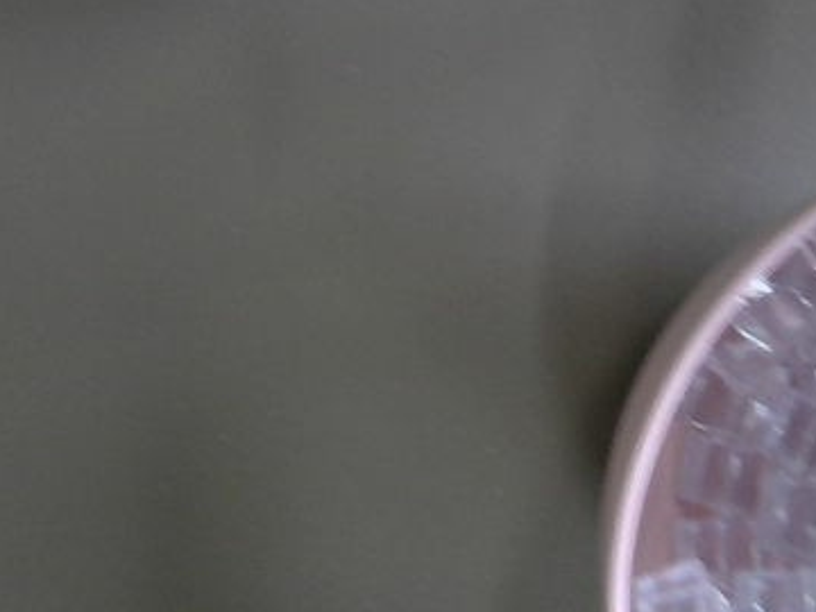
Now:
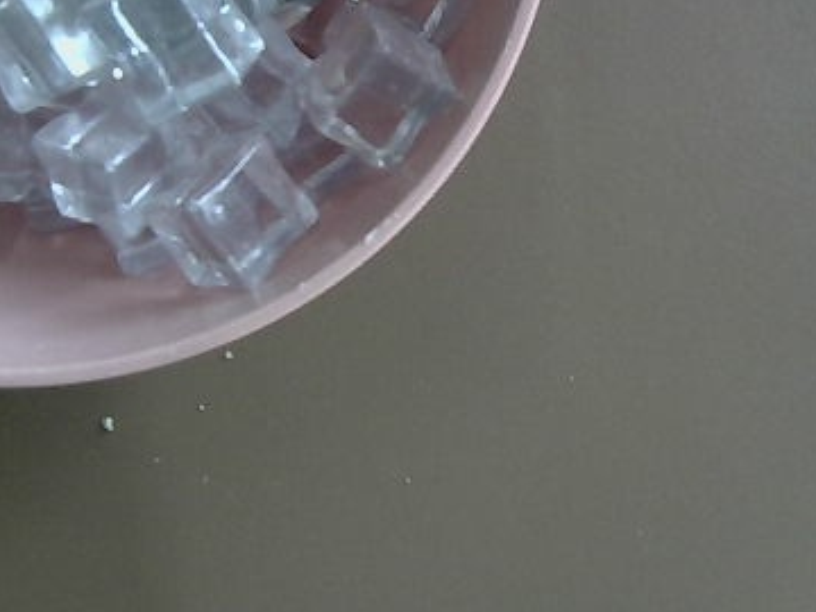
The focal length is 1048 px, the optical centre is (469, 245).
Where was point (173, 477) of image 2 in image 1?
out of view
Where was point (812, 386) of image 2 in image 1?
out of view
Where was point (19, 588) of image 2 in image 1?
out of view
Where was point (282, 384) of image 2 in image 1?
out of view
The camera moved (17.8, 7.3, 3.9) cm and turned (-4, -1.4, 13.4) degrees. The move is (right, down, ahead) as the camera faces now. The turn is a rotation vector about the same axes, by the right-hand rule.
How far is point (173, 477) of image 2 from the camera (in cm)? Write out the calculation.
Match in image 1: out of view, so can't triangulate
Depth ≈ 29.4 cm
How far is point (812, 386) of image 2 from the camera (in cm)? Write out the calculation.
Match in image 1: out of view, so can't triangulate
Depth ≈ 31.2 cm
